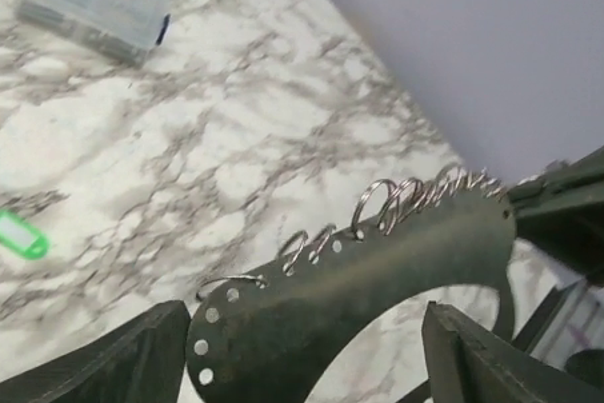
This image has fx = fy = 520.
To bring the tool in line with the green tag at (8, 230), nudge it left.
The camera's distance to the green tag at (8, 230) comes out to 399 mm.
